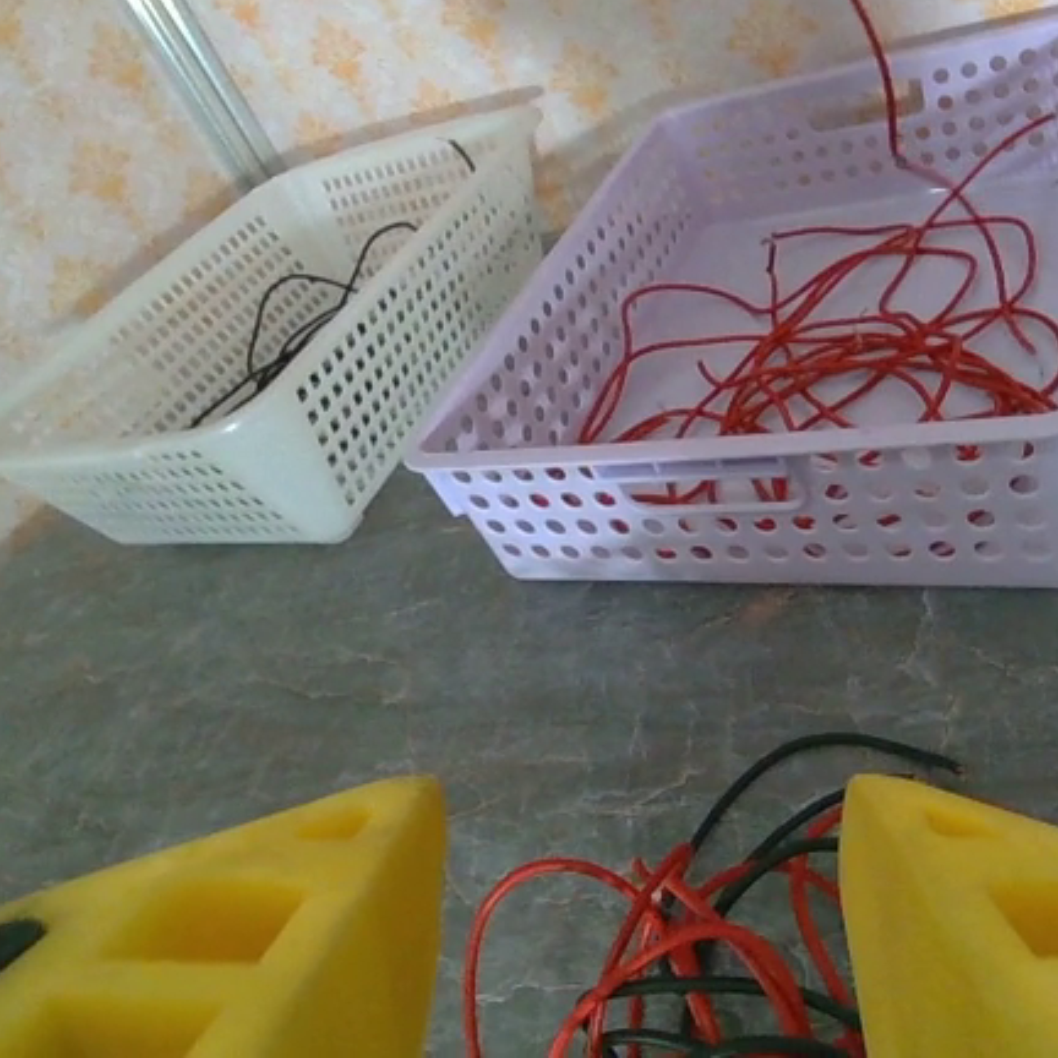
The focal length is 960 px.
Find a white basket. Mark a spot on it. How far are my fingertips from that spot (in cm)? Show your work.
Where the fingertips would meet: pixel (645, 822), depth ≈ 9.3 cm
White basket: pixel (351, 390), depth ≈ 47.7 cm
Forward = object depth - fingertip depth = 47.7 - 9.3 = 38.4 cm
Right of the fingertips ≈ -14.5 cm
Down from the fingertips ≈ -7.1 cm
Distance = √(forward² + right² + down²) = √(38.4² + (-14.5)² + (-7.1)²) = 41.7 cm
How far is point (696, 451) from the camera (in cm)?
31.2
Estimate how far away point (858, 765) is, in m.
0.300
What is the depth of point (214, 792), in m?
0.393
